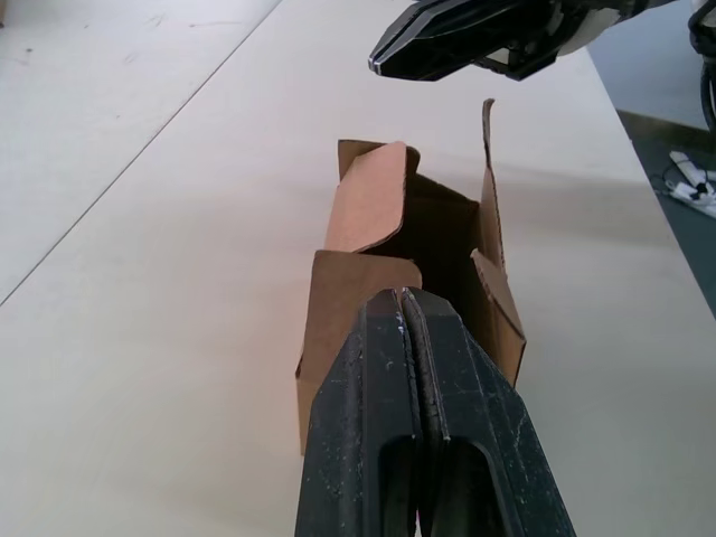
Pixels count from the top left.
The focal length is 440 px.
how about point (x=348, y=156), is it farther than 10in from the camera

no

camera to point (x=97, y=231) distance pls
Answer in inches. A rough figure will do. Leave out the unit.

10

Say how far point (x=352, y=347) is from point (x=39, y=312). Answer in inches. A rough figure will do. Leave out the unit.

8

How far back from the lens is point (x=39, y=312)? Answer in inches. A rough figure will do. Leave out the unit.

8

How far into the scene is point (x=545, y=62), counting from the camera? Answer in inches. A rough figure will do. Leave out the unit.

8

